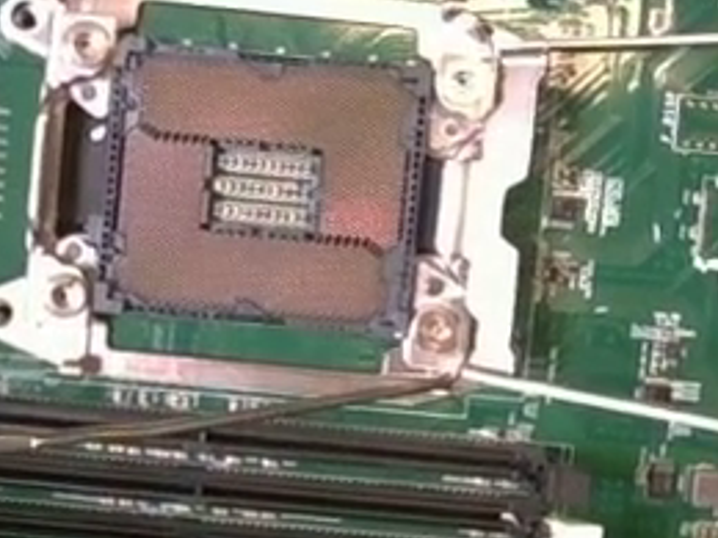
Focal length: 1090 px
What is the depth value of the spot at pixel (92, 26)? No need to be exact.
In this image, the depth of the spot at pixel (92, 26) is roughly 20cm.

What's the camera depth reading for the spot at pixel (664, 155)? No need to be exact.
The depth of the spot at pixel (664, 155) is 21cm.

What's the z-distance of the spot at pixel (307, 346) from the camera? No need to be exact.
The spot at pixel (307, 346) sits 21cm from the camera.

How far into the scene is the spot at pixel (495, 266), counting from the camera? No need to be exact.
The depth of the spot at pixel (495, 266) is 20cm.

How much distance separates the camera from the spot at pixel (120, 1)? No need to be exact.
Measured from the camera, the spot at pixel (120, 1) is 20cm away.

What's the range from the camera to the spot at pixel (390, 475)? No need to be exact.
Looking through the camera, the spot at pixel (390, 475) is about 21cm away.

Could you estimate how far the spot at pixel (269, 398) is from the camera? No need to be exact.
In camera coordinates, the spot at pixel (269, 398) has a depth of 21cm.

